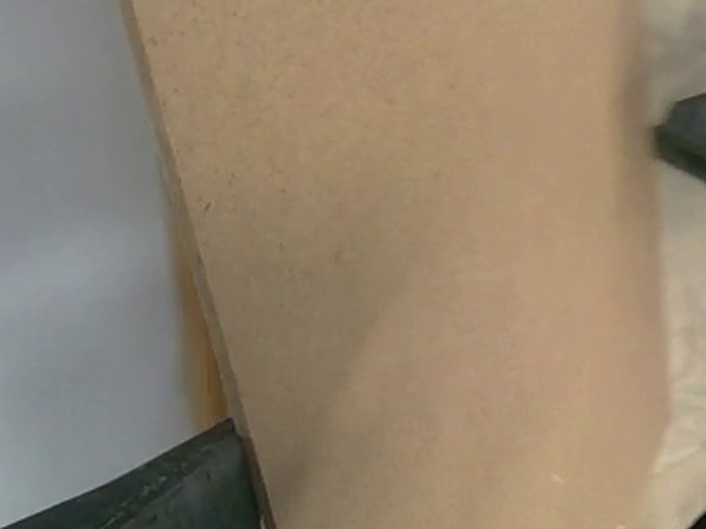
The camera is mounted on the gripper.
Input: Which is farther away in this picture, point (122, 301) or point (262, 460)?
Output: point (122, 301)
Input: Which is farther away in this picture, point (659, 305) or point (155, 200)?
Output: point (659, 305)
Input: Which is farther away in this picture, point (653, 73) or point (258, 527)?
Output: point (653, 73)
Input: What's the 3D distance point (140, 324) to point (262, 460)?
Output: 11.2 cm
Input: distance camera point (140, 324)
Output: 25.2 cm
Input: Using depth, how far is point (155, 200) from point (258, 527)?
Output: 12.6 cm
